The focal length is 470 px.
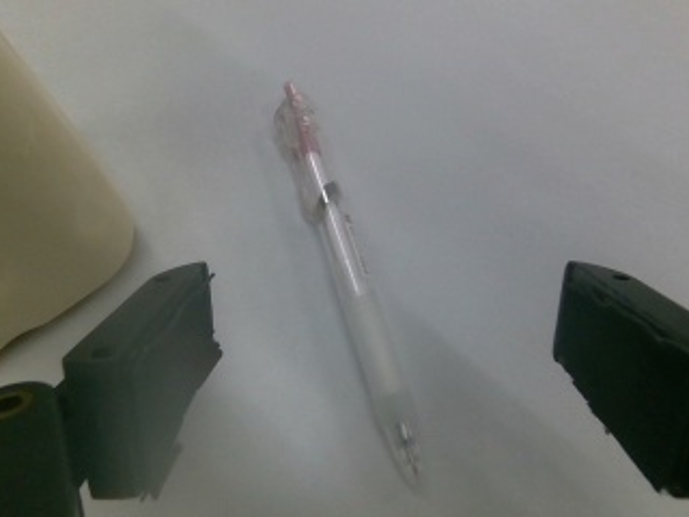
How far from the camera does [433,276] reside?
0.16 metres

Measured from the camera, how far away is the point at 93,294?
0.510 feet

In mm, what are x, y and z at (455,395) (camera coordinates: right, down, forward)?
(33, 41, 139)

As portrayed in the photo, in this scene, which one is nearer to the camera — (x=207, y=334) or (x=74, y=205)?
(x=207, y=334)

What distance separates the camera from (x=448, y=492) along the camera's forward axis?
5.07 inches

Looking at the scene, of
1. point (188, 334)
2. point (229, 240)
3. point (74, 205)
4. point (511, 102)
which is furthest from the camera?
point (511, 102)

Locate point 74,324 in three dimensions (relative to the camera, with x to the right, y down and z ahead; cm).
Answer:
(-8.8, 2.1, 15.1)

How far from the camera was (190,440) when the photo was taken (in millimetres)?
136

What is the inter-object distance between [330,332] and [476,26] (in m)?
0.15

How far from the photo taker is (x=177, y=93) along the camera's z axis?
7.60 inches

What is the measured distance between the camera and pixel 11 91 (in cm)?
9.5

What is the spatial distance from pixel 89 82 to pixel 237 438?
0.16 metres

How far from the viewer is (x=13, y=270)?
120 millimetres

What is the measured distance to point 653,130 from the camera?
179mm

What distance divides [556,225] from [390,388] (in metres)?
0.08

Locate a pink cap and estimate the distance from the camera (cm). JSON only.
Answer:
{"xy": [304, 132], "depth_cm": 17.9}

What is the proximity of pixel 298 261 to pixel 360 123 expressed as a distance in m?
0.06

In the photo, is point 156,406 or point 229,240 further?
point 229,240
